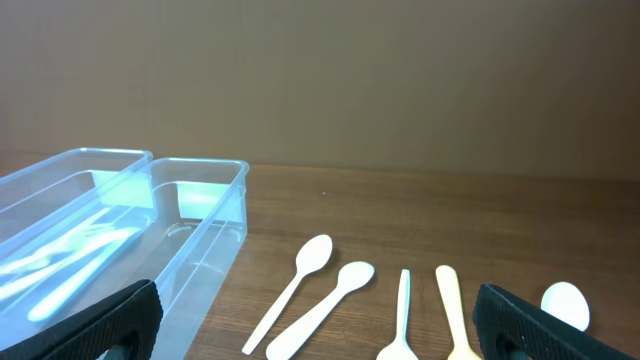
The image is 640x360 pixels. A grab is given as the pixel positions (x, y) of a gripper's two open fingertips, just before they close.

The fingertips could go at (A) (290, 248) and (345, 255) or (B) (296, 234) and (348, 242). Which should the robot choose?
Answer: A

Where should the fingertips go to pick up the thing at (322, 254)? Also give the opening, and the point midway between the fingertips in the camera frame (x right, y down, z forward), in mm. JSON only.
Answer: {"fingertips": [[294, 251], [336, 265]], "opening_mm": 56, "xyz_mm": [-2, 95, 388]}

